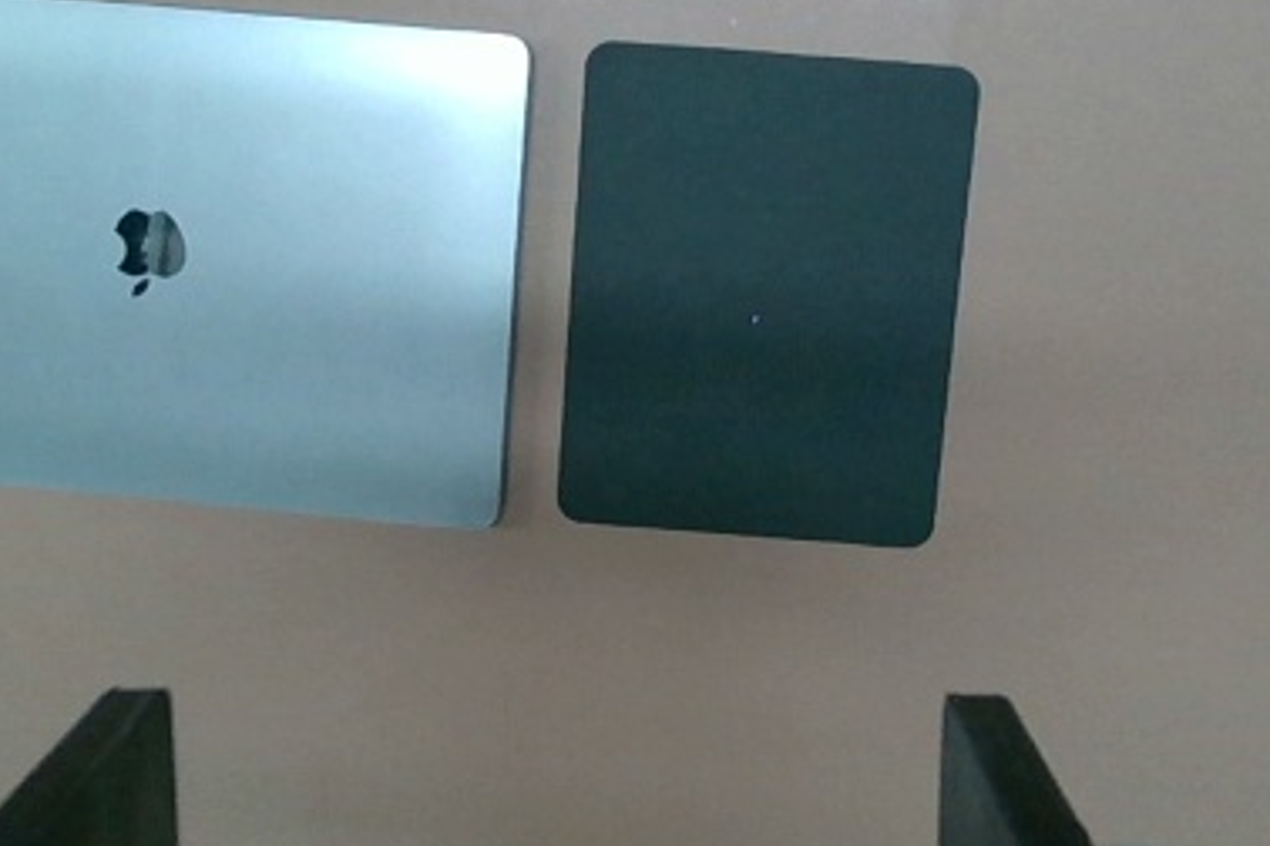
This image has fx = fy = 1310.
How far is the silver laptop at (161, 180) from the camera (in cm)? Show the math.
Real size ≈ 20.9 cm
Edge pixels: (135, 493), (176, 8)
Size in the image = sqrt((176 - 135)^2 + (493 - 8)^2) = 487 px
Depth = focal length * real size / size in the image = 1310 * 20.9 / 487 = 56.2 cm
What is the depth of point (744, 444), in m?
0.56
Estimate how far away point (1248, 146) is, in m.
0.54
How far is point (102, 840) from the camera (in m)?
0.13
